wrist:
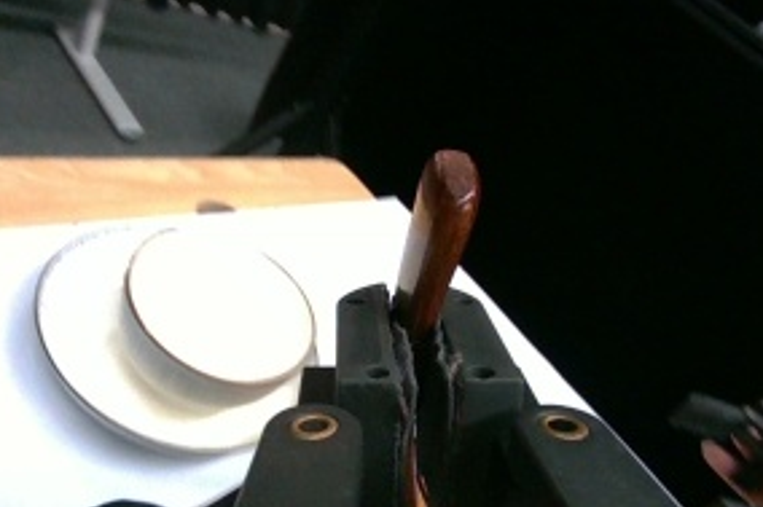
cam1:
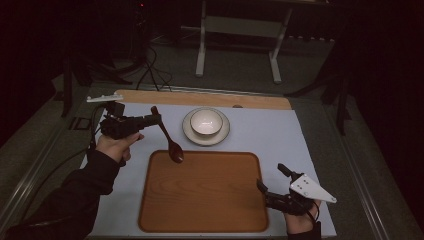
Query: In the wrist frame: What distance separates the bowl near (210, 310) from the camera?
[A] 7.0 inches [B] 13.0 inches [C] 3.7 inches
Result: B
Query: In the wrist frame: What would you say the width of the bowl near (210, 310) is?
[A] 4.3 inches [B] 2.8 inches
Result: A
